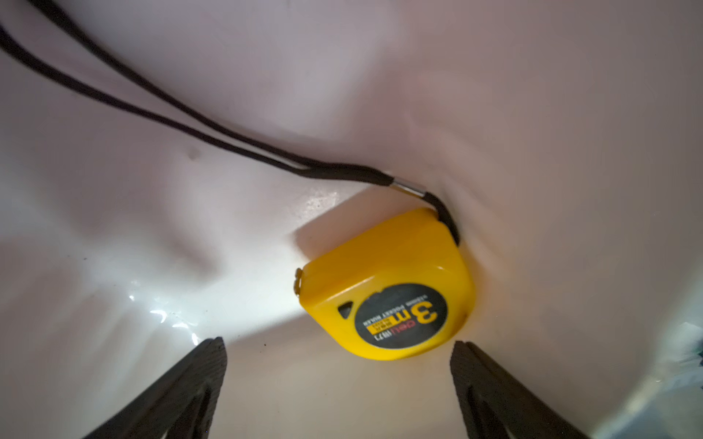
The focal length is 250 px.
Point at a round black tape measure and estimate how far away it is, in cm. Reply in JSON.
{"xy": [401, 314], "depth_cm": 9.9}
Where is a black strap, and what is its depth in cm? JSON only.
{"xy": [311, 168], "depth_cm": 8.4}
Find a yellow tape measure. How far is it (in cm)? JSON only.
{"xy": [386, 291], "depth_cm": 9.3}
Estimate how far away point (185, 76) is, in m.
0.066
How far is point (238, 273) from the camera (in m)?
0.109
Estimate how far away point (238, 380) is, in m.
0.135
